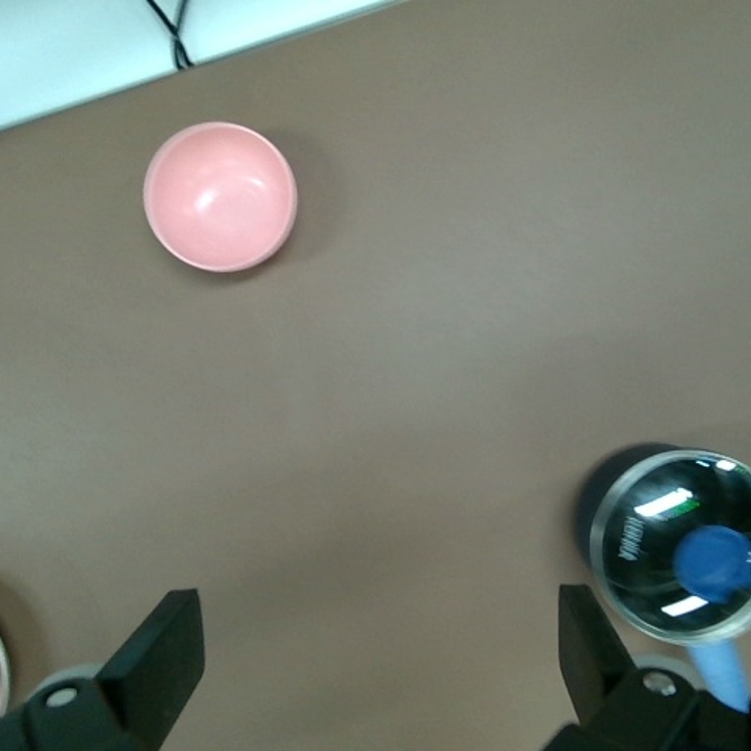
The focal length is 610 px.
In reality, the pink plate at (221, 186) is 14cm wide.
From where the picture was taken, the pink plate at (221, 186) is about 60cm away.
